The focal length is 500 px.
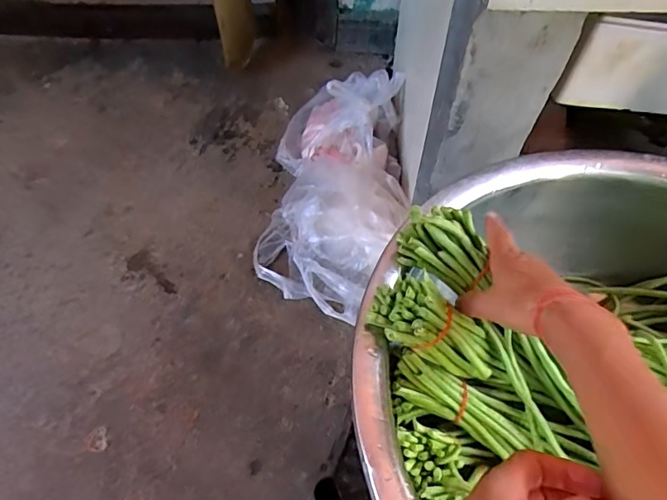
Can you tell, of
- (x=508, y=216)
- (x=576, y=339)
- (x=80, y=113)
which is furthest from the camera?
(x=80, y=113)

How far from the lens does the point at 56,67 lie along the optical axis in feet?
4.55

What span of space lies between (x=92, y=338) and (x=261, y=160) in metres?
0.52

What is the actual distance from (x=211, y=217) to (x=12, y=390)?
1.546ft

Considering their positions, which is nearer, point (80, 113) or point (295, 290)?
point (295, 290)

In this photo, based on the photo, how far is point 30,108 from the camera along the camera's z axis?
1261mm

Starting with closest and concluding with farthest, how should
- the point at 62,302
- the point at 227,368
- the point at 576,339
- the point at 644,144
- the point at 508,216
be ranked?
the point at 576,339 → the point at 508,216 → the point at 227,368 → the point at 62,302 → the point at 644,144

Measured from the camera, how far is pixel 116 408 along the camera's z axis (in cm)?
82.8

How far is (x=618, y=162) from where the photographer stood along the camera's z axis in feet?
1.93

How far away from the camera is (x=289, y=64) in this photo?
4.423 ft

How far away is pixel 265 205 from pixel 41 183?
512 mm

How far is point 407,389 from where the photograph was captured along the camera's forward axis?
488mm

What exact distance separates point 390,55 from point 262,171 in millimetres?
517

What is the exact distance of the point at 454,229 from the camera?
0.48m

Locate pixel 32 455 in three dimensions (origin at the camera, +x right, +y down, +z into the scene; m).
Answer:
(-0.471, 0.322, 0.788)

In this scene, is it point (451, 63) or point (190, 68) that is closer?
point (451, 63)

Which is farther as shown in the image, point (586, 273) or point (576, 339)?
point (586, 273)

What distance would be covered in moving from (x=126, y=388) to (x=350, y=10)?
105.1cm

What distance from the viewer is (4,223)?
1.07 m

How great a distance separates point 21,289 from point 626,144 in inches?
52.52

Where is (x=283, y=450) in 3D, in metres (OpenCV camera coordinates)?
(-0.079, 0.318, 0.801)

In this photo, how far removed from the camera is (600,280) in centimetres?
67.7

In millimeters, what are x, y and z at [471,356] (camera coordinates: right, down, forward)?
(130, 100, 475)
